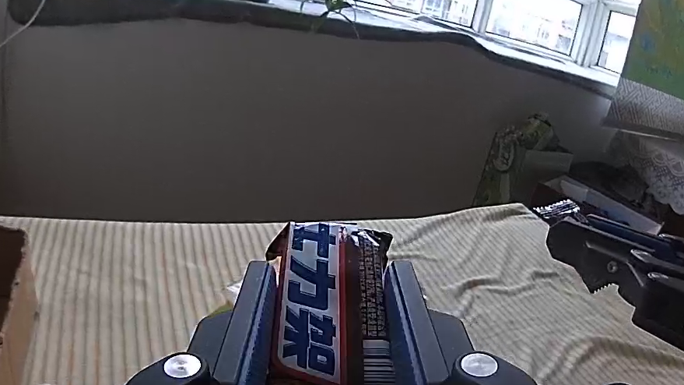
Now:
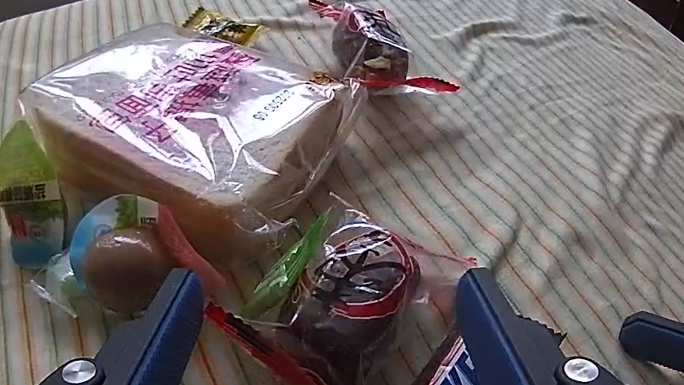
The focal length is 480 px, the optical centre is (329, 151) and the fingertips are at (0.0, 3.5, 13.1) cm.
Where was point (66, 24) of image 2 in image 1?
[210, 241]
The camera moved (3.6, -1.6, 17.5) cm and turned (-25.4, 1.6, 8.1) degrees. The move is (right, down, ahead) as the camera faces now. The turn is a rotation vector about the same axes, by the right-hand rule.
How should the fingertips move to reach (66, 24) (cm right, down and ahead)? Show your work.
In image 1: (210, 241)
Lens distortion: too large to triangulate
Depth ≈ 25.5 cm
Right of the camera ≈ -16.1 cm
Down from the camera ≈ -7.8 cm
Offset = (right, down, depth) − fingertips = (-16.1, -7.8, 25.5) − (0.0, 3.5, 13.1) = (-16.1, -11.3, 12.4) cm
Would the fingertips close on that exact spot? no
